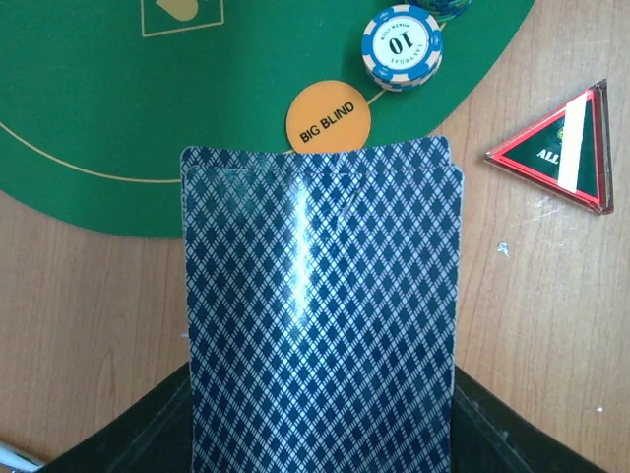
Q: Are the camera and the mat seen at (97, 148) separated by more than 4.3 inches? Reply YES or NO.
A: YES
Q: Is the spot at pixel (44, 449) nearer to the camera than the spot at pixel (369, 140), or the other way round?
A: the spot at pixel (369, 140)
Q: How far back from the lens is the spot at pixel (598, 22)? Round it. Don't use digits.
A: eight inches
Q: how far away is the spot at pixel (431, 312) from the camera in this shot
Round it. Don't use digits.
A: three inches
